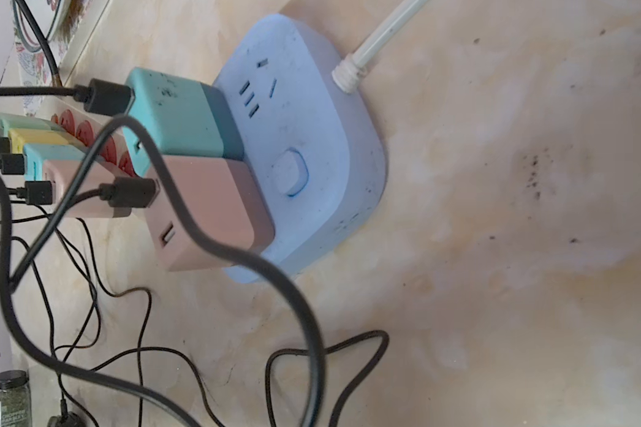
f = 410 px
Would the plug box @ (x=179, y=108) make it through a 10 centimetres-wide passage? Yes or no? Yes
